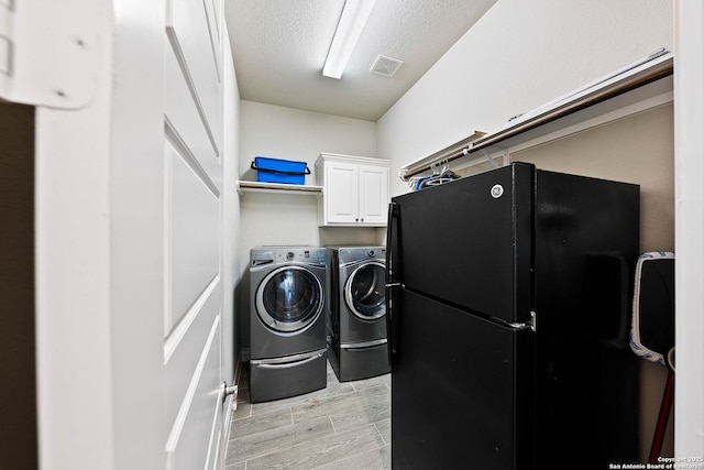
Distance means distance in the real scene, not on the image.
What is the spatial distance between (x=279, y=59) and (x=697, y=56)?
2.43 m

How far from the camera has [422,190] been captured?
1.20 metres

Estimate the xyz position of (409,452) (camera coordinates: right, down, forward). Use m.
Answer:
(0.29, 1.08, 1.26)

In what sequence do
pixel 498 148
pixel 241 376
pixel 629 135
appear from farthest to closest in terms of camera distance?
pixel 241 376, pixel 498 148, pixel 629 135

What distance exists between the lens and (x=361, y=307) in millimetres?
2479

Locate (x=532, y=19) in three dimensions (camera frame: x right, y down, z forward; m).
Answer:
(1.02, -1.22, 1.44)

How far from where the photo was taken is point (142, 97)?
0.27 m

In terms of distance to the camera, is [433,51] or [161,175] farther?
[433,51]

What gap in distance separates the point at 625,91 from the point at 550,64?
1.87ft

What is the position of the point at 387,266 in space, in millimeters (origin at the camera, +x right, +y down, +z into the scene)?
(200, 179, 1426)

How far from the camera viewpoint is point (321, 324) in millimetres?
2314

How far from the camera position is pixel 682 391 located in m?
0.50

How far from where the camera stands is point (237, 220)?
2.50 m

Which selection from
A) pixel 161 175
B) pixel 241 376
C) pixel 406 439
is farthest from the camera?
pixel 241 376

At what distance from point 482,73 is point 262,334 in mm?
2596

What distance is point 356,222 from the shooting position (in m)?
2.86

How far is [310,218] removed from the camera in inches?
123

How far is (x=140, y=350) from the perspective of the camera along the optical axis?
0.85ft

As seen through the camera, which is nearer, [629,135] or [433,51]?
[629,135]

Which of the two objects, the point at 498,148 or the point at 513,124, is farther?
the point at 498,148

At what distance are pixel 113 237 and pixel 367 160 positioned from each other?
2819mm

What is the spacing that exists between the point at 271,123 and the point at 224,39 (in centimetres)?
126

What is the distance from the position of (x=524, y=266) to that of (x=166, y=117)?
0.95 m
